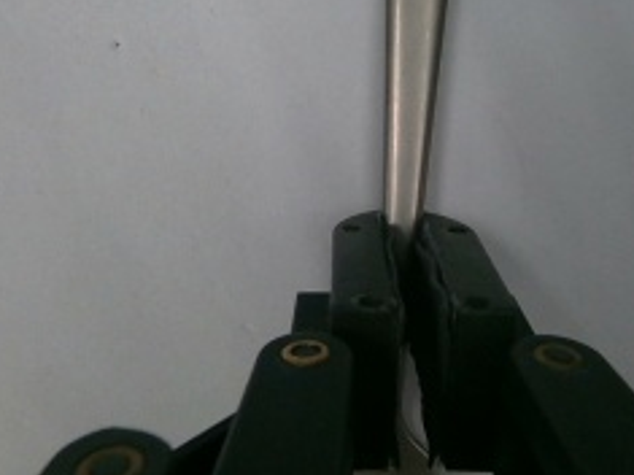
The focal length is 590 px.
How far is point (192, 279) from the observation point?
0.357 ft

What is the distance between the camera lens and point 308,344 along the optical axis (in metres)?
0.071

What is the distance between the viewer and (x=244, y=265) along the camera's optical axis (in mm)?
108

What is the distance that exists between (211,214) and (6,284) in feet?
0.132

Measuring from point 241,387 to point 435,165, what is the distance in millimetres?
55

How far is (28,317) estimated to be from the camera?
11.1 cm

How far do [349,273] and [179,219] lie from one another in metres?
0.042

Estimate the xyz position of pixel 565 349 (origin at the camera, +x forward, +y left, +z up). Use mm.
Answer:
(70, -30, -13)

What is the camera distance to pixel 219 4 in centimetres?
10.0

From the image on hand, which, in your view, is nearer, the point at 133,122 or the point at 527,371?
the point at 527,371

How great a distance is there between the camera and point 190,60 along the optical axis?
0.102m

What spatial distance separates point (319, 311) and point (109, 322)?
0.048 meters

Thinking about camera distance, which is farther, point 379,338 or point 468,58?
point 468,58

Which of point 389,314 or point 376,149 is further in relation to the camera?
point 376,149

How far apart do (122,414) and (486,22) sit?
0.321ft

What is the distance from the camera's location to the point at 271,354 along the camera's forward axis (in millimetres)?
70

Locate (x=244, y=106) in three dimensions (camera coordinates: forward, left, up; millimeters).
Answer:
(103, 13, 23)

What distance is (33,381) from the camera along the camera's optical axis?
0.370 feet

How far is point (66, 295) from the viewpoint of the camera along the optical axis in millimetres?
110

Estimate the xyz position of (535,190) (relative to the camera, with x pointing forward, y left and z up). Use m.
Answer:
(0.104, -0.039, 0.009)

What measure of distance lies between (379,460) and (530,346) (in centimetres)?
2.4
